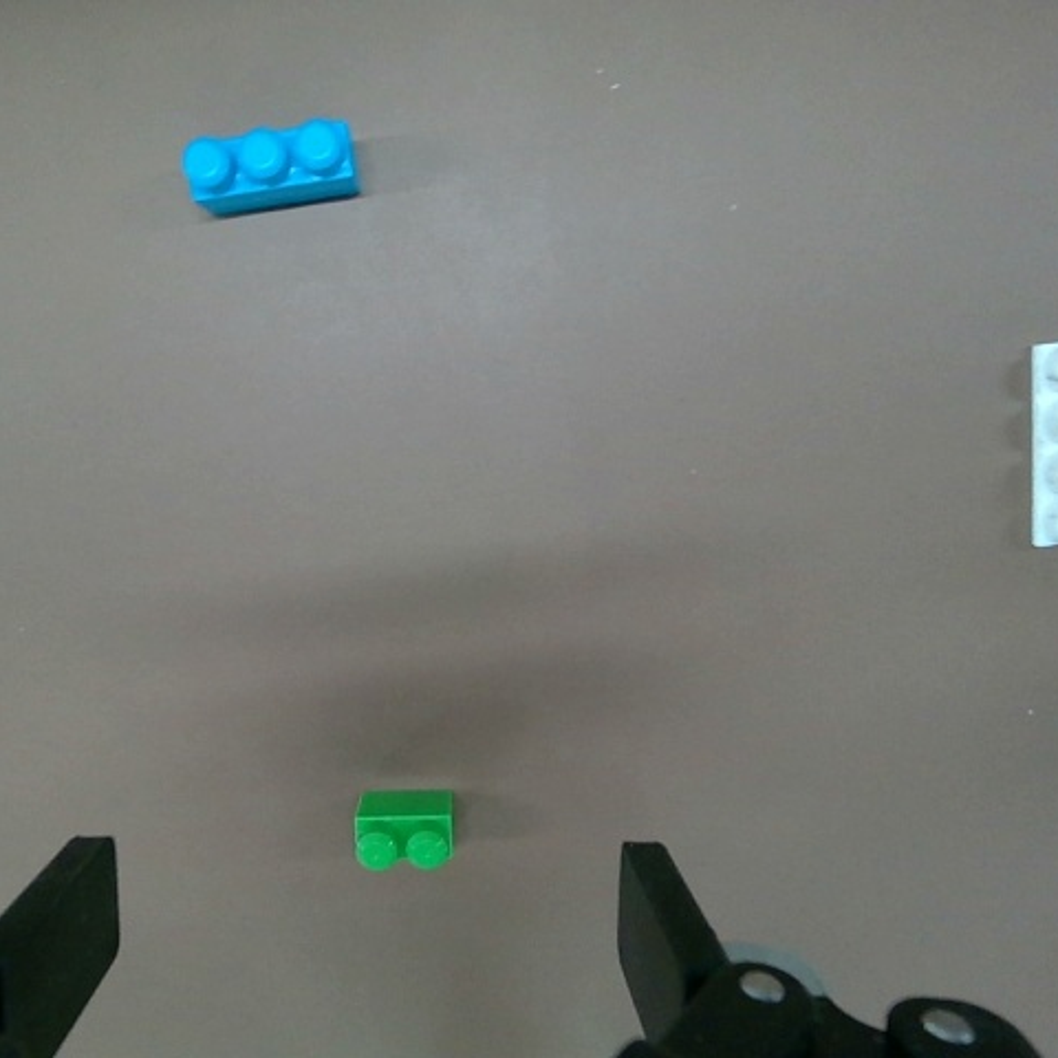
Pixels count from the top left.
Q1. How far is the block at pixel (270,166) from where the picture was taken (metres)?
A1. About 0.476 metres.

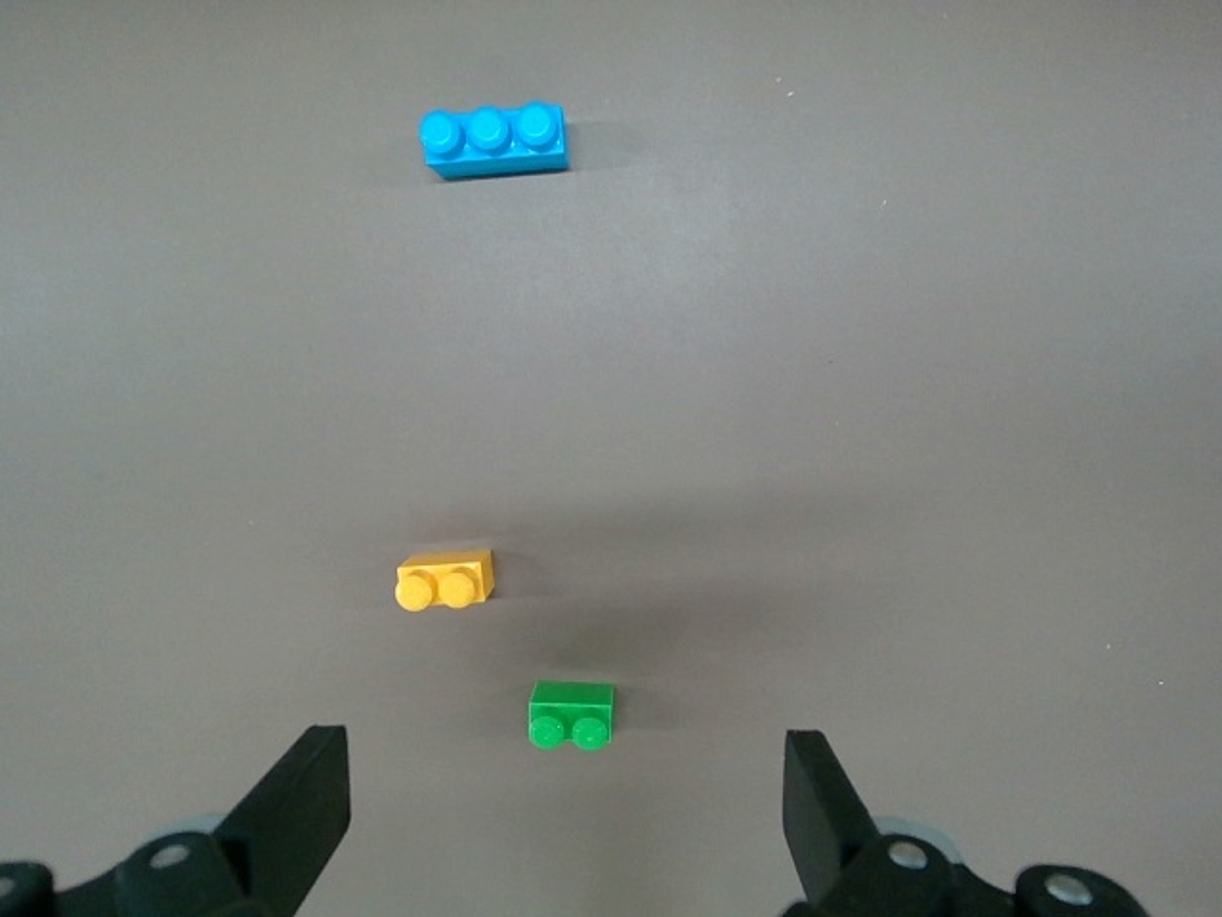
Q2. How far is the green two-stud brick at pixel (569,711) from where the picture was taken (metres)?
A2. About 0.551 metres.

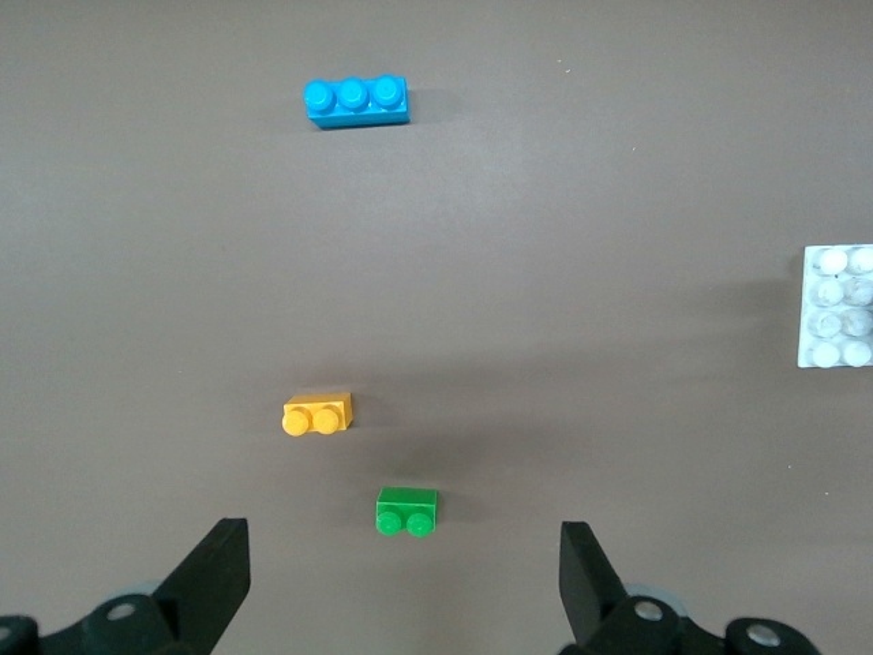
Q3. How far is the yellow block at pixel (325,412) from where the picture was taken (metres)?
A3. About 0.528 metres.

